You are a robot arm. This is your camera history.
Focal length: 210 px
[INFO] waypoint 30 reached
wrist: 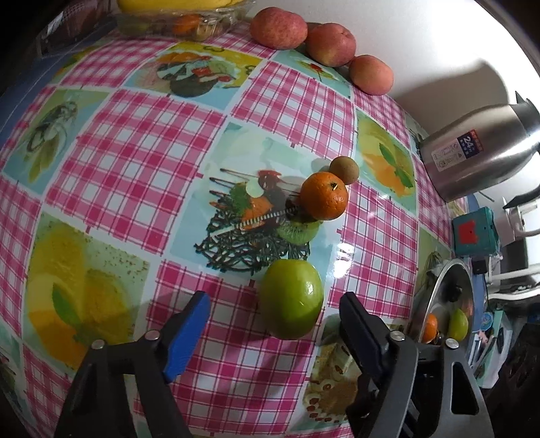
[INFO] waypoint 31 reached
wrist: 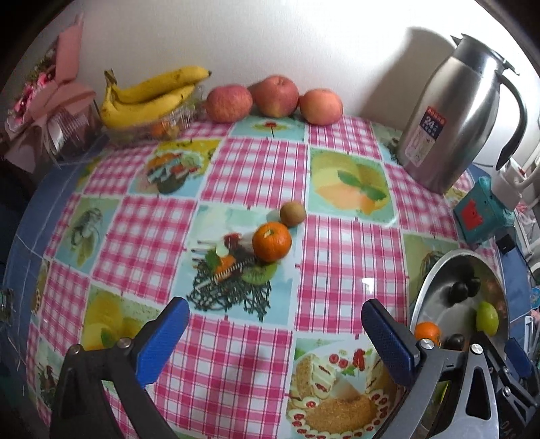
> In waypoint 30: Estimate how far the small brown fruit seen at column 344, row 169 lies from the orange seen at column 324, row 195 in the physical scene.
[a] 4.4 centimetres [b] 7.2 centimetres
[a] 4.4 centimetres
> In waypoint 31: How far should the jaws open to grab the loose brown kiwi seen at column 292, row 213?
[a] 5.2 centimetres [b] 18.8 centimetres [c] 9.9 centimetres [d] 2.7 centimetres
[d] 2.7 centimetres
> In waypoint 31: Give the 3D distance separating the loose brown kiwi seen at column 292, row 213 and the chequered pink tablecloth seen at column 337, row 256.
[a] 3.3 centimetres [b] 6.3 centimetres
[b] 6.3 centimetres
